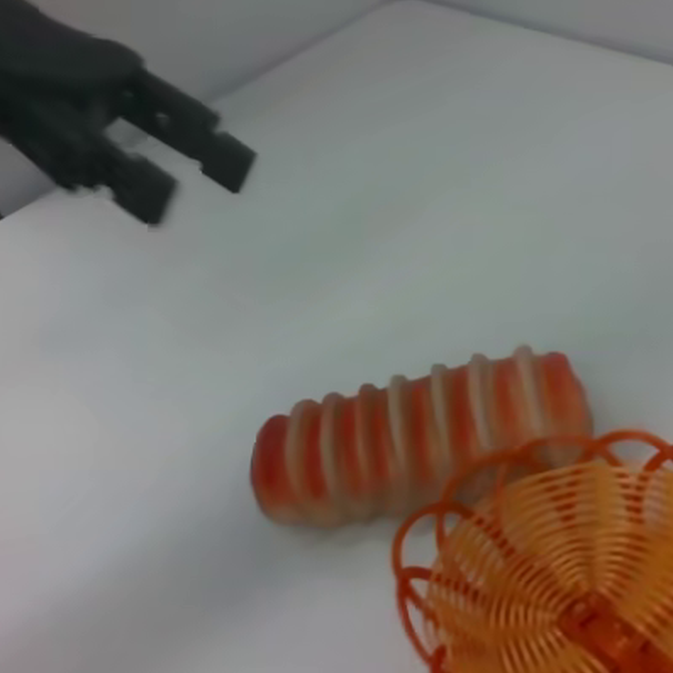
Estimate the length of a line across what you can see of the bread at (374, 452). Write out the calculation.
Real size ≈ 14.2 cm
Edge pixels: (253, 485), (586, 396)
Apparent size = sqrt((586 - 253)^2 + (485 - 396)^2) = 345 px
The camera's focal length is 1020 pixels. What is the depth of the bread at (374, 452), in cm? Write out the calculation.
Distance from the camera = focal length * real size / apparent size = 1020 * 14.2 / 345 = 42.0 cm
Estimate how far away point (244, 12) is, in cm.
86.9
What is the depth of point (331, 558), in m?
0.426
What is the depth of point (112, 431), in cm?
55.6
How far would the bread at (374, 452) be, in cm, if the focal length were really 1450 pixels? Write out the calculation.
Distance from the camera = focal length * real size / apparent size = 1450 * 14.2 / 345 = 59.7 cm
